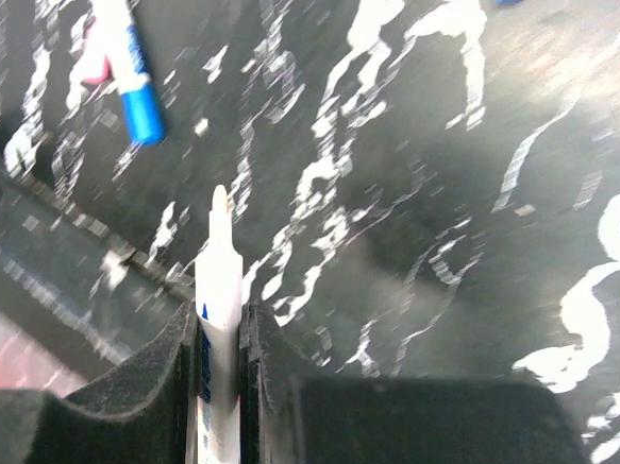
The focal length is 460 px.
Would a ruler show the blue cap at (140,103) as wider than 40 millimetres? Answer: no
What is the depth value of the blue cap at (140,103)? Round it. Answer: It's about 26 centimetres away.
